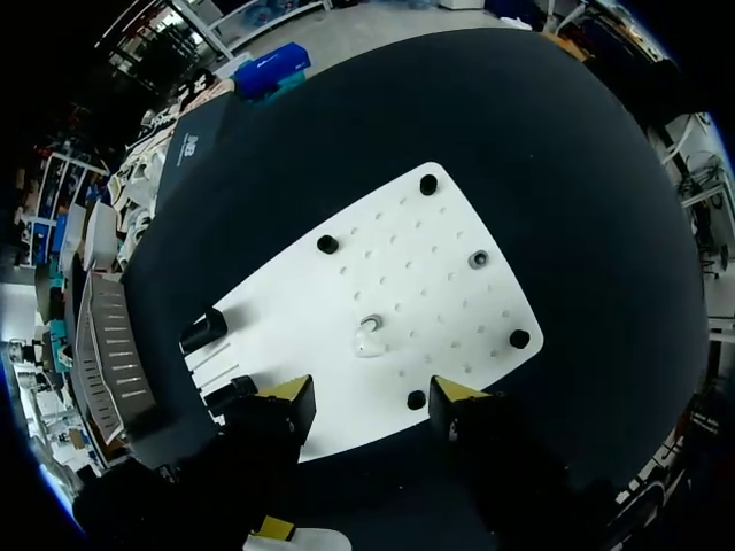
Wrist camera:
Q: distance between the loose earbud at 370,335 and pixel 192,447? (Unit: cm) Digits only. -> 30.2
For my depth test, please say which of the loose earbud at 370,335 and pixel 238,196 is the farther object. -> pixel 238,196
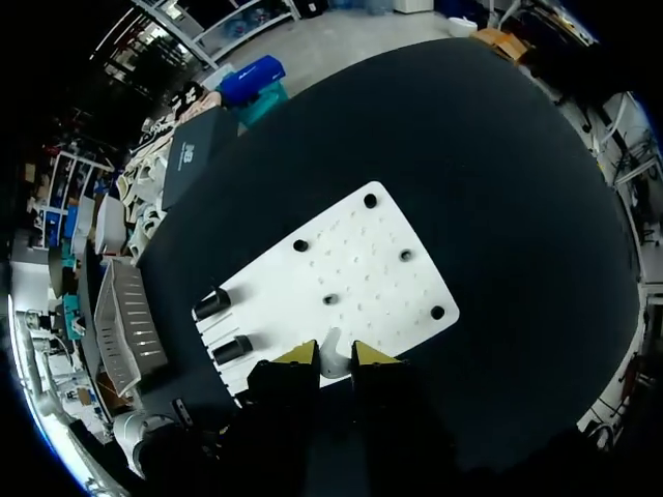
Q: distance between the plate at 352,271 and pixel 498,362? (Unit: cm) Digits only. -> 19.0
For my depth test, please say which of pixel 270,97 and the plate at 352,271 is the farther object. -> pixel 270,97
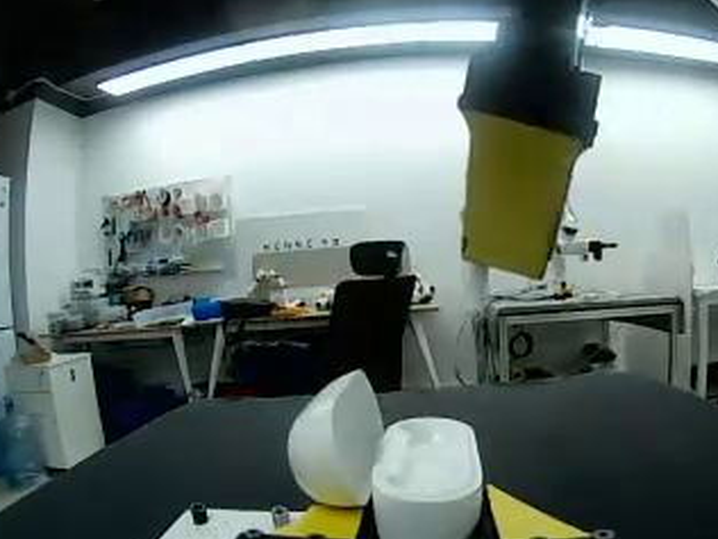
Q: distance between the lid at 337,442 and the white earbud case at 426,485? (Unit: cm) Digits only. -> 2.3
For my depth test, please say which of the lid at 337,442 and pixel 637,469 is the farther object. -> pixel 637,469
